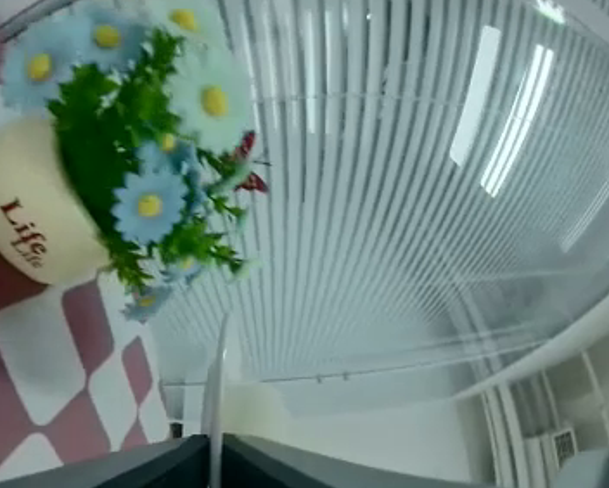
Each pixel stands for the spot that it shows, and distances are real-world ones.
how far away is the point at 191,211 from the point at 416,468 The distance is about 261.3 cm.
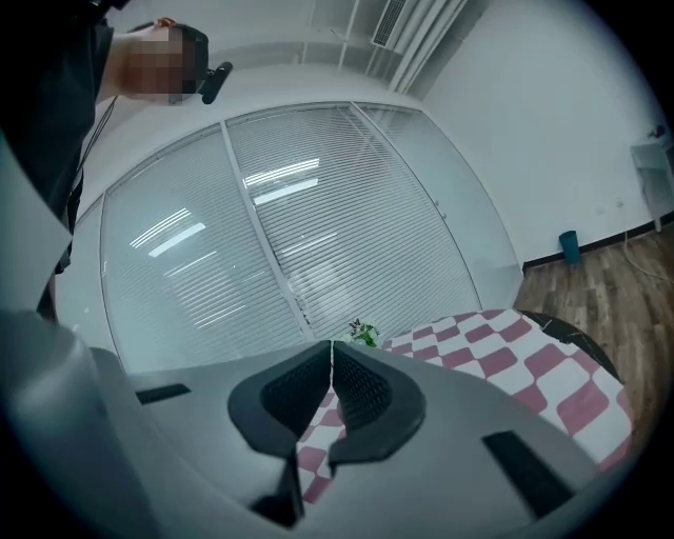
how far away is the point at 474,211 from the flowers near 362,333 The distance is about 146.9 cm.
